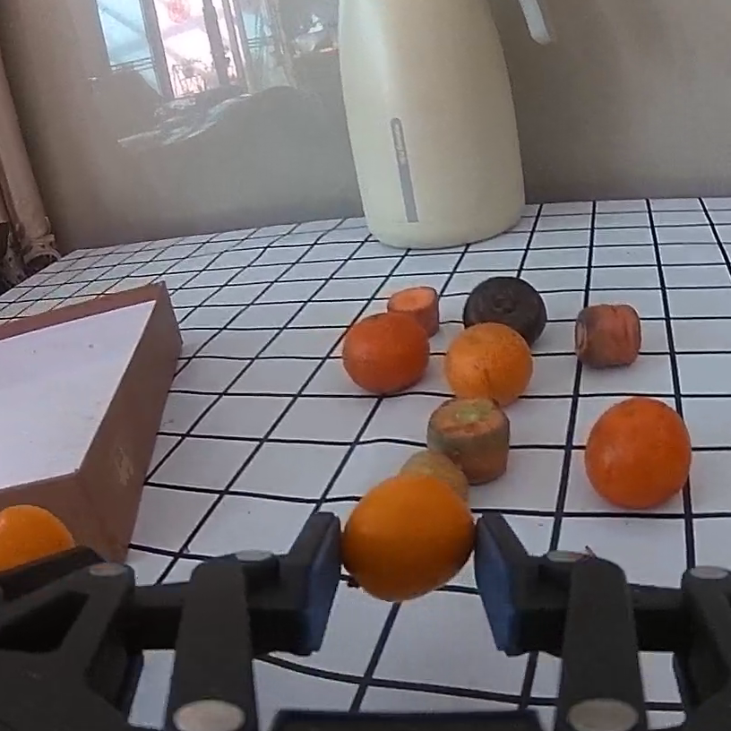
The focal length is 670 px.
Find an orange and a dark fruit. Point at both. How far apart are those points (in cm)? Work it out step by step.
Orange: pixel (407, 539), depth ≈ 12.4 cm
Dark fruit: pixel (502, 301), depth ≈ 33.8 cm
Difference across the image ≈ 8.2 cm
Depth difference = 33.8 − 12.4 = 21.4 cm
Distance = √(difference across the image² + depth difference²) = √(8.2² + 21.4²) = 22.9 cm
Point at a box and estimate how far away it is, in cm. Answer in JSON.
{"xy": [44, 410], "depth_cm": 36.5}
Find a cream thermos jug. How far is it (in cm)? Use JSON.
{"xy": [422, 55], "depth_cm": 43.6}
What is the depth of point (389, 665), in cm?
18.5
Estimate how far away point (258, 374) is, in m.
0.369
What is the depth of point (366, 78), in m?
0.458
